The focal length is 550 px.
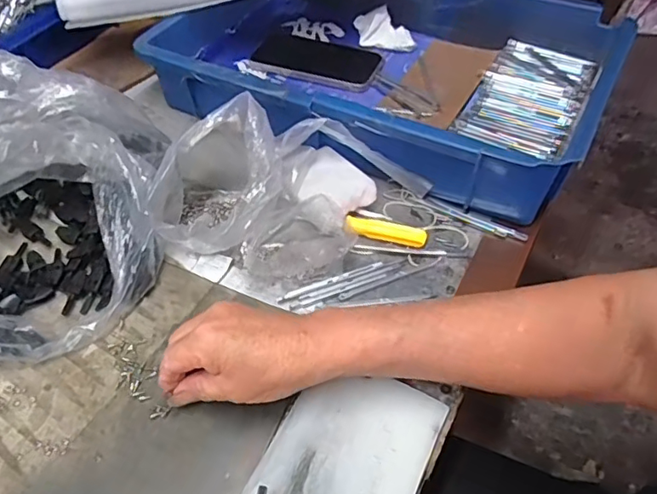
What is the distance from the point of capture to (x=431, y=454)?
353 mm

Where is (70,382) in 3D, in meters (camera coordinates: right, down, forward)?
(-0.185, 0.097, 0.380)

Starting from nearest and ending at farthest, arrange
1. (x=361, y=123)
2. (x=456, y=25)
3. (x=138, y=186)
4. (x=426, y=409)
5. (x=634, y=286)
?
(x=634, y=286) → (x=426, y=409) → (x=138, y=186) → (x=361, y=123) → (x=456, y=25)

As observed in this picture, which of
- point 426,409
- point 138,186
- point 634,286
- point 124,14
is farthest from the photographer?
point 124,14

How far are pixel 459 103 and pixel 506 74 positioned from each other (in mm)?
60

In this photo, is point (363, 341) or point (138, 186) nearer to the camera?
point (363, 341)

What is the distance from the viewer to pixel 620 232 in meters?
1.299

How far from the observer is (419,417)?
36.3cm

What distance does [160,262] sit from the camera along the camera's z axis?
45.2cm

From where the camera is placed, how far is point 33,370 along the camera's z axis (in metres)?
0.387

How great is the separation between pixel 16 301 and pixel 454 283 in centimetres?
34.2

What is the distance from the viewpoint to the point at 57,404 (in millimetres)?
371

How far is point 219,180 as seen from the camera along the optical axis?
55.4cm

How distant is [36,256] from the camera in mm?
443

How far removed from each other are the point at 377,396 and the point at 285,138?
0.231m

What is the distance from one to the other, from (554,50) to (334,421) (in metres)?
0.470

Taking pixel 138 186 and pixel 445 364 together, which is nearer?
pixel 445 364

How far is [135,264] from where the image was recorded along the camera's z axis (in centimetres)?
40.9

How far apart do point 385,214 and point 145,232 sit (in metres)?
0.210

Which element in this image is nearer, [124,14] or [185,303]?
[185,303]

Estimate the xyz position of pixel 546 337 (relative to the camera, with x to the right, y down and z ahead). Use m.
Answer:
(0.125, 0.052, 0.326)

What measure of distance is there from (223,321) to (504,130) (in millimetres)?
355

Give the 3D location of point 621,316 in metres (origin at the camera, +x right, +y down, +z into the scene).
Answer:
(0.160, 0.038, 0.315)
